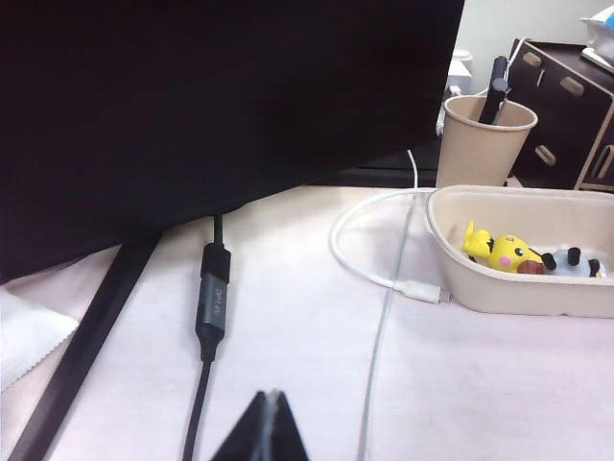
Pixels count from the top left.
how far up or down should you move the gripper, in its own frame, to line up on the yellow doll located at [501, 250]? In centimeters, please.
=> 8.9 down
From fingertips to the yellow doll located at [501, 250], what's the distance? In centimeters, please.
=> 27.2
